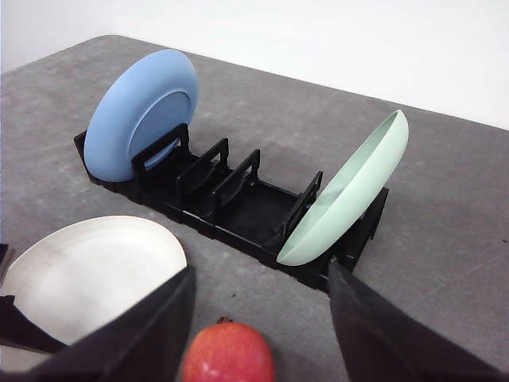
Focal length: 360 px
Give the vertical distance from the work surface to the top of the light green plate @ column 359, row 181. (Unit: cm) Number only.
18.7

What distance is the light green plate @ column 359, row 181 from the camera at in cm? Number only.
28.8

